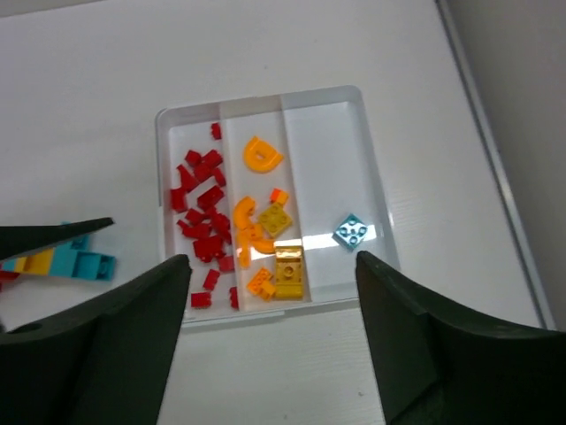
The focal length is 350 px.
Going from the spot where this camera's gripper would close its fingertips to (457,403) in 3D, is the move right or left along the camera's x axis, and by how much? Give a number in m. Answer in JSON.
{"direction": "right", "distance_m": 0.038}

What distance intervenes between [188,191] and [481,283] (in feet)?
1.241

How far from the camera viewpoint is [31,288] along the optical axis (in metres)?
0.438

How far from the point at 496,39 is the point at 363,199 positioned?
0.975 ft

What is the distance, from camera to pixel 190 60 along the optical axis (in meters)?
0.506

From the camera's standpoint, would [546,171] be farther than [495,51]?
No

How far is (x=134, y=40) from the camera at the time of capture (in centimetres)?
51.8

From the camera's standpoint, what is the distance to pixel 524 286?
41.7cm

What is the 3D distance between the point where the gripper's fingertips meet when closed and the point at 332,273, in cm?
28.5

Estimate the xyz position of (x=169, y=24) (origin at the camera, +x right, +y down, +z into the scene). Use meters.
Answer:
(-0.174, -0.287, 0.522)

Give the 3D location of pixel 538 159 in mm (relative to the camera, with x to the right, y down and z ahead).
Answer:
(320, -70, 437)

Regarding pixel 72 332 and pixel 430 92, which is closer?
pixel 72 332

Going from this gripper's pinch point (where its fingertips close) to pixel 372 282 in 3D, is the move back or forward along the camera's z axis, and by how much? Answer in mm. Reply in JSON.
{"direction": "back", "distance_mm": 28}

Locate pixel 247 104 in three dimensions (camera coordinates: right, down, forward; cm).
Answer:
(-4.9, -14.4, 45.3)

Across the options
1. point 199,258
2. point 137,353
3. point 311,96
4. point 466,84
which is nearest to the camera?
point 137,353

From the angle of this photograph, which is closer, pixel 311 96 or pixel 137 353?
pixel 137 353

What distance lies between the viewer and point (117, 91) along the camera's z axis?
19.62 inches

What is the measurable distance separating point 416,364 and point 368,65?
1.602 feet

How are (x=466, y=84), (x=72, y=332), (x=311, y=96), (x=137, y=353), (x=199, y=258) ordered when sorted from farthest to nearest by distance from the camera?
(x=466, y=84) > (x=311, y=96) > (x=199, y=258) > (x=137, y=353) > (x=72, y=332)

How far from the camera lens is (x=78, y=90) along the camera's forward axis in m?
0.501

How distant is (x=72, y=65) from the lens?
0.511 m

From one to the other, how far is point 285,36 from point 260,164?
20.8cm

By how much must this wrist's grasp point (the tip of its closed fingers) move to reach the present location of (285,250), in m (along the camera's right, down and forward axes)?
(0.006, 0.022, 0.263)

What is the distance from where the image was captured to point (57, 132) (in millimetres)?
487

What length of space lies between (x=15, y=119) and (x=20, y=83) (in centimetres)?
5.7

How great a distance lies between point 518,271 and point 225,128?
1.340 ft

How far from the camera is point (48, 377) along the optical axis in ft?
0.199
